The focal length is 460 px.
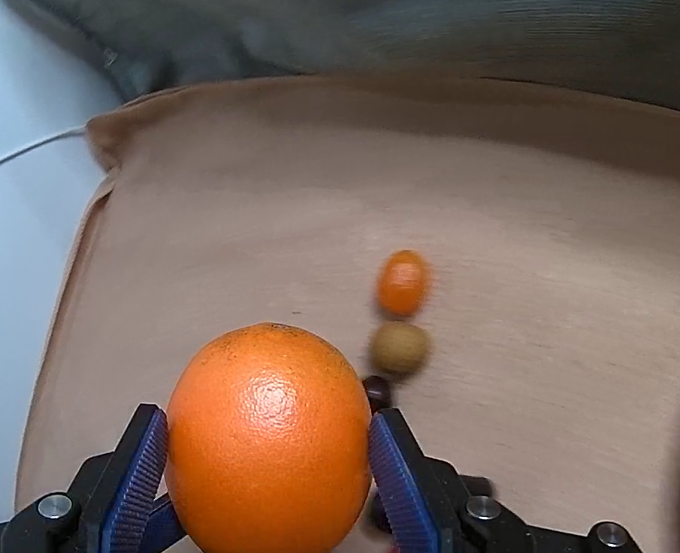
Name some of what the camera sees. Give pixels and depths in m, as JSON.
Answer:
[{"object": "beige cloth", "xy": [522, 246], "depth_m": 0.201}, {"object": "small orange fruit", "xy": [402, 280], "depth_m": 0.207}, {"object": "tan round fruit", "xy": [400, 347], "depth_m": 0.199}]

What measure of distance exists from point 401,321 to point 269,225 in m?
0.098

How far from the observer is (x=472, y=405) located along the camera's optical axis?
0.196 meters

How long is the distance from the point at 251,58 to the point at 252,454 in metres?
0.248

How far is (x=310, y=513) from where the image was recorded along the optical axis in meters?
0.106

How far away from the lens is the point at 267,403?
109 mm

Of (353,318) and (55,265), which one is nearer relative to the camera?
(353,318)

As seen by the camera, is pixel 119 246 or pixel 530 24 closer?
pixel 530 24

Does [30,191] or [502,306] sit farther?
[30,191]

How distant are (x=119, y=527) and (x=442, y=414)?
0.520ft

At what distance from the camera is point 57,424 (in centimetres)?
31.6

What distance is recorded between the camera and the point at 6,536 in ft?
0.174

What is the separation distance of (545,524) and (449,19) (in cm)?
20.9

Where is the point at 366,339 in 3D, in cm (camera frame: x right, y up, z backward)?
(1.3, -3.1, -22.6)

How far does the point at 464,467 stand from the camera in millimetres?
190

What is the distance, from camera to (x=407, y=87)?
0.237 m

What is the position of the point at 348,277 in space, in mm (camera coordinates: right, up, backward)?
(4, 0, -238)

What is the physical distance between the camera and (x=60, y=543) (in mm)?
59
